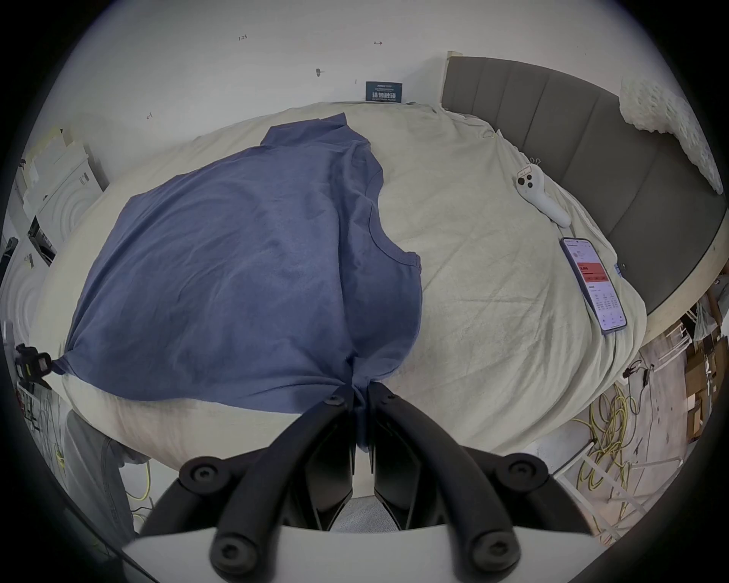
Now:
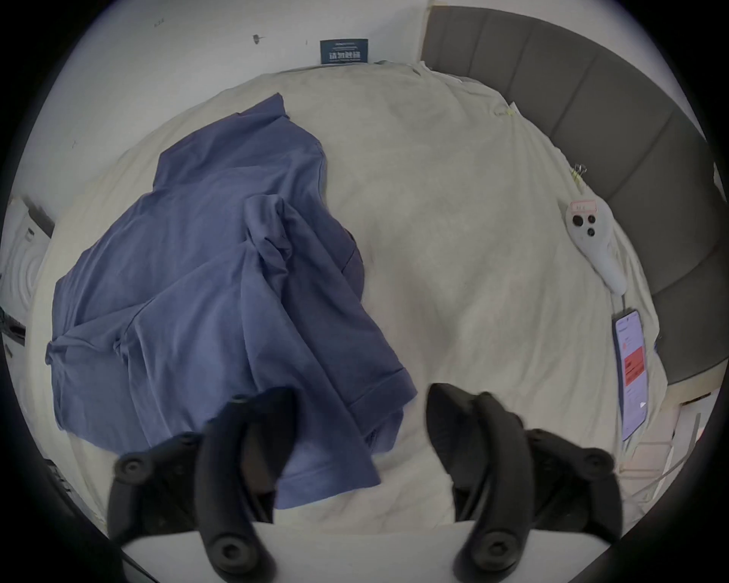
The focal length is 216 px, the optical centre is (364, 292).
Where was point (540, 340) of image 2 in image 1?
[484, 219]
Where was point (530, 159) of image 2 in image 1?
[496, 157]
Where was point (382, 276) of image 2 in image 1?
[392, 183]
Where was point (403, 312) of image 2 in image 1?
[401, 193]
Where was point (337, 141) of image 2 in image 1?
[376, 141]
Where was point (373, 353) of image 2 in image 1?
hidden
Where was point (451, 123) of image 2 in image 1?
[445, 139]
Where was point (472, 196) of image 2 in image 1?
[446, 165]
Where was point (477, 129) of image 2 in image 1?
[462, 142]
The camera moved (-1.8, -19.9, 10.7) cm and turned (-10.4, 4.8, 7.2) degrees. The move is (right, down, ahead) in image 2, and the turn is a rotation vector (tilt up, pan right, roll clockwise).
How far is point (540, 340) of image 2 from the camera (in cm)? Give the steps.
Same point in image 1: (484, 219)
Lens distortion: too large to triangulate
Estimated depth: about 13.3 cm
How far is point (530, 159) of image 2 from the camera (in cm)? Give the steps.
Same point in image 1: (496, 157)
Lens distortion: too large to triangulate
Estimated depth: about 20.4 cm
